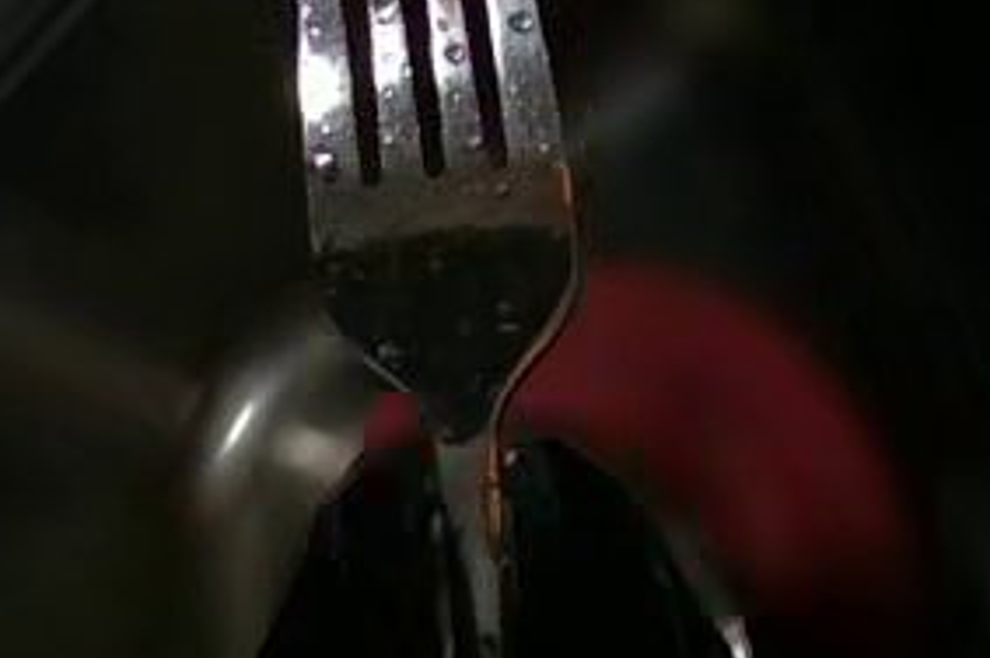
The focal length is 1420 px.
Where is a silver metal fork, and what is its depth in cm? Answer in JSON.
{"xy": [446, 264], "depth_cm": 11.8}
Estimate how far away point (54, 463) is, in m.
0.511
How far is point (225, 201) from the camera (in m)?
0.514
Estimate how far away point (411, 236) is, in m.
0.120
